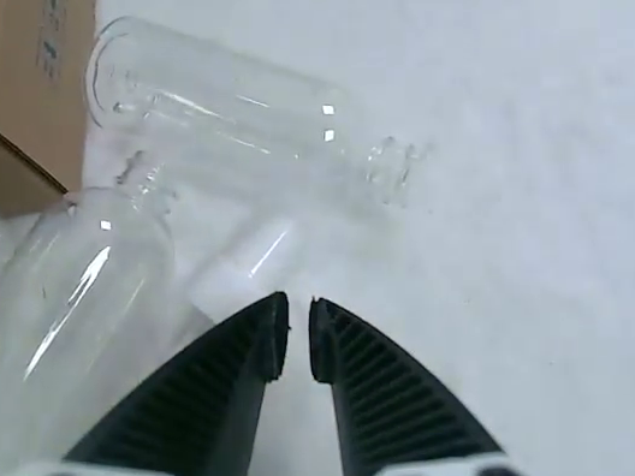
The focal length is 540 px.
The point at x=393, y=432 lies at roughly 9 cm from the camera.
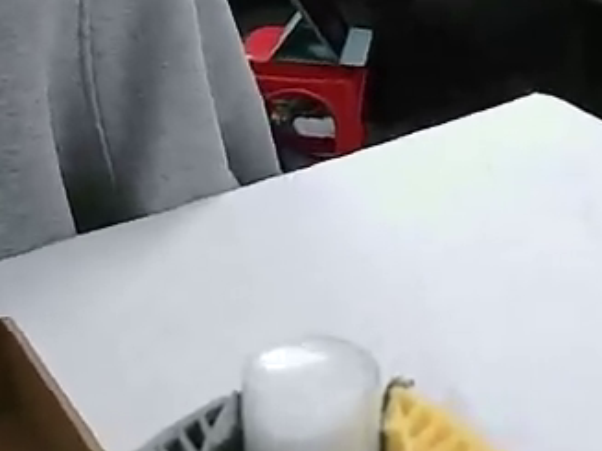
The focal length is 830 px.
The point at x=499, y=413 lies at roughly 38 cm from the camera.
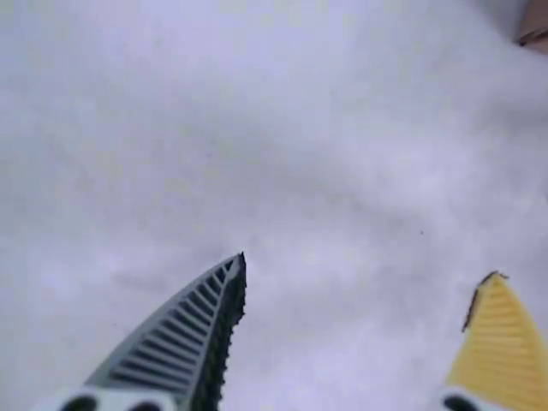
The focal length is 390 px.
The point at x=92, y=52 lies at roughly 12 cm from the camera.
